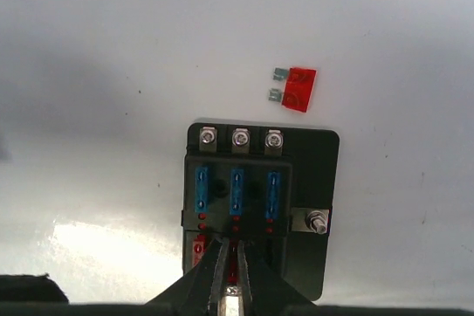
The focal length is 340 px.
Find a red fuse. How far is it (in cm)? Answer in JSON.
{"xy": [293, 98], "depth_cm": 15.5}
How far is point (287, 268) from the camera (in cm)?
17.1
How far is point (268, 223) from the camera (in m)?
0.148
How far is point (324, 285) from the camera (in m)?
0.176
